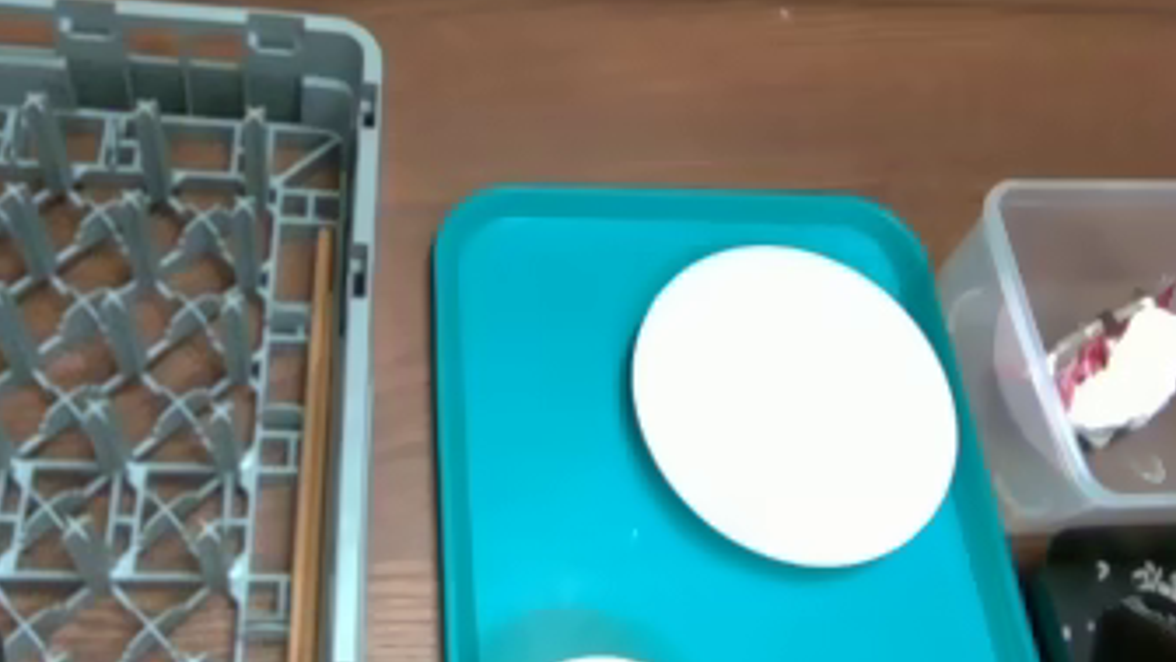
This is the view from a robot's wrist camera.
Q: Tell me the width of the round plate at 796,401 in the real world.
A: ~18.6 cm
